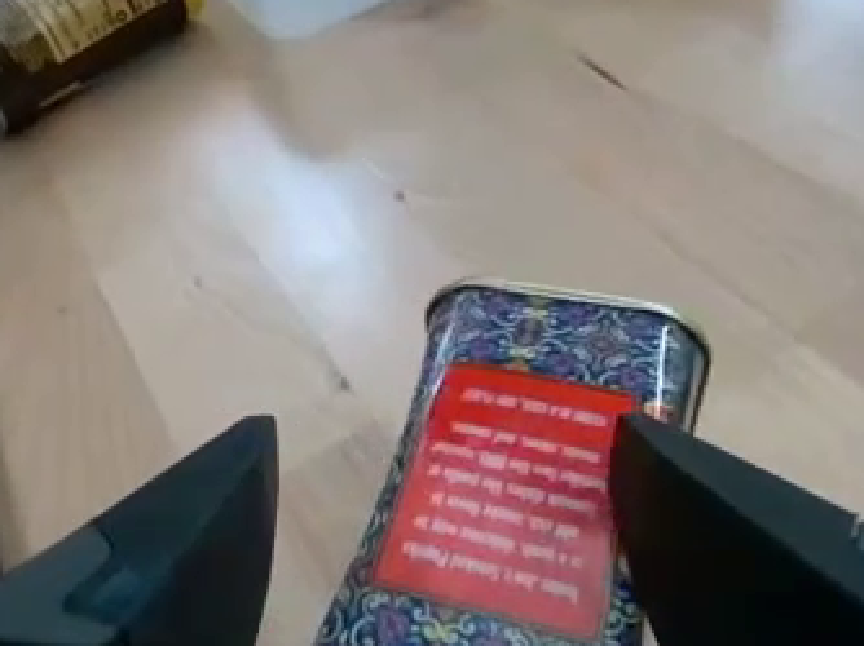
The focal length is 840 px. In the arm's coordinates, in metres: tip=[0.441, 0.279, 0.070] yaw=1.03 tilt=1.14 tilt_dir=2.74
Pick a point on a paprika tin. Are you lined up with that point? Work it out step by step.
Paprika tin: at (518, 525)
Going straight down, the gripper lands at: (467, 481)
Gap right in the picture ≈ 0.006 m
Gap up in the picture ≈ -0.007 m
Picture right, in the arm's axes = (cos(yaw), sin(yaw)) = (cos(1.03), sin(1.03)) = (0.515, 0.857)
Picture up, in the arm's axes = (-sin(yaw), cos(yaw)) = (-0.857, 0.515)
Move = gap right · picture right + gap up · picture up = 0.006 · (0.515, 0.857) + (-0.007) · (-0.857, 0.515) = (0.009, 0.002) m
Target = tip + move = (0.441, 0.279) + (0.009, 0.002) = (0.450, 0.281) m
Length of the move = √(0.009² + 0.002²) = 0.009 m
Lined up (within 0.02 m)? 0.009 < 0.02, so yes
